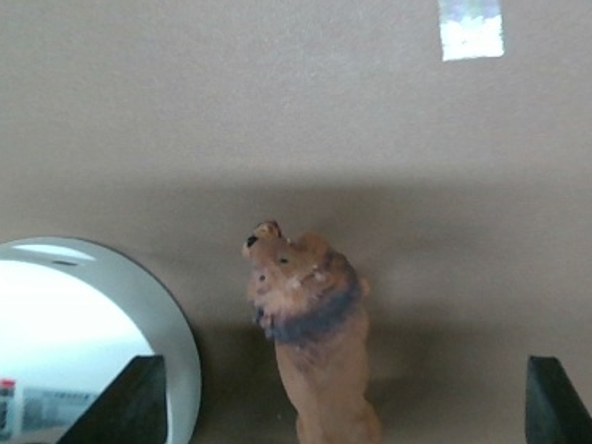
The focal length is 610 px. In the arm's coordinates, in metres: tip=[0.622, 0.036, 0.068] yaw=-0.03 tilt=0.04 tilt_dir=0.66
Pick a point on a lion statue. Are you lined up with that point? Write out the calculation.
Lion statue: at (319, 362)
Where the gripper would land: (351, 335)
Gap right in the image ≈ -0.010 m
Gap up in the image ≈ -0.007 m
Image right, in the arm's axes = (cos(yaw), sin(yaw)) = (cos(-0.03), sin(-0.03)) = (1.000, -0.030)
Image up, in the arm's axes = (-sin(yaw), cos(yaw)) = (0.030, 1.000)
Move = gap right × image right + gap up × image up = -0.010 × (1.000, -0.030) + (-0.007) × (0.030, 1.000) = (-0.010, -0.007) m
New position = tip + move = (0.622, 0.036) + (-0.010, -0.007) = (0.612, 0.029) m
Length of the move = √((-0.010)² + (-0.007)²) = 0.012 m
Lined up (within 0.02 m)? 0.012 < 0.02, so yes
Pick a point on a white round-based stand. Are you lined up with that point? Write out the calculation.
White round-based stand: at (27, 368)
Where the gripper would land: (351, 335)
Gap right in the image ≈ -0.115 m
Gap up in the image ≈ -0.018 m
Image right, in the arm's axes = (cos(yaw), sin(yaw)) = (cos(-0.03), sin(-0.03)) = (1.000, -0.030)
Image up, in the arm's axes = (-sin(yaw), cos(yaw)) = (0.030, 1.000)
Move = gap right × image right + gap up × image up = -0.115 × (1.000, -0.030) + (-0.018) × (0.030, 1.000) = (-0.116, -0.015) m
New position = tip + move = (0.622, 0.036) + (-0.116, -0.015) = (0.506, 0.021) m
Length of the move = √((-0.116)² + (-0.015)²) = 0.117 m
Lined up (within 0.02 m)? 0.117 ≥ 0.02, so no
